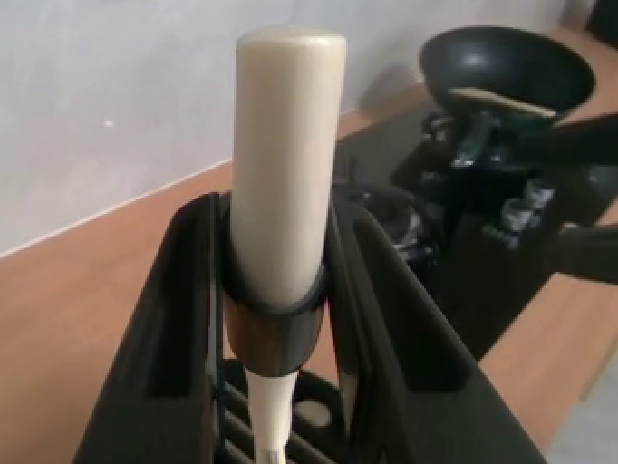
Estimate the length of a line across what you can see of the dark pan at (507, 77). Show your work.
Physical span ≈ 27.4 cm
Opposite edges: (420, 60), (591, 94)
Apparent span = sqrt((591 - 420)^2 + (94 - 60)^2) = 174 px
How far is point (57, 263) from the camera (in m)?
0.74
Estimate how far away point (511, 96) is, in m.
1.05
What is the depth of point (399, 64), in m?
1.18
